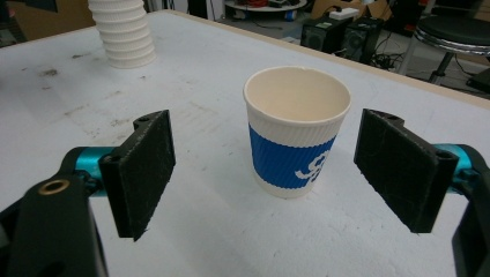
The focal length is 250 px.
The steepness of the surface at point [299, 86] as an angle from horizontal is 74 degrees.
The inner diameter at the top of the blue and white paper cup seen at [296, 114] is 6.8cm.
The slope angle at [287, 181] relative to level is 86 degrees.
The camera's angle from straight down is 49 degrees.
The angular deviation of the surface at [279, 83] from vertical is 15 degrees.
